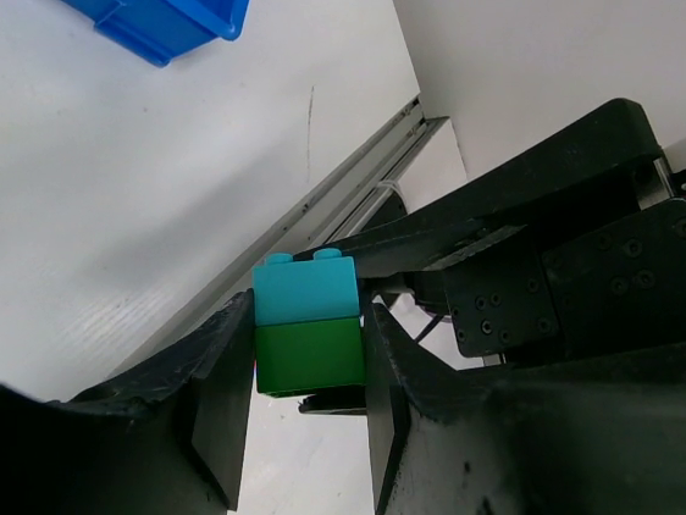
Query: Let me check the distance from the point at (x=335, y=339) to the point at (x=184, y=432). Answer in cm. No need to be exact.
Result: 7
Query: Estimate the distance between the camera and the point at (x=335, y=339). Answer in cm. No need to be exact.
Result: 14
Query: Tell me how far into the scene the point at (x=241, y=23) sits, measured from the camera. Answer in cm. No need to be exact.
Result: 30
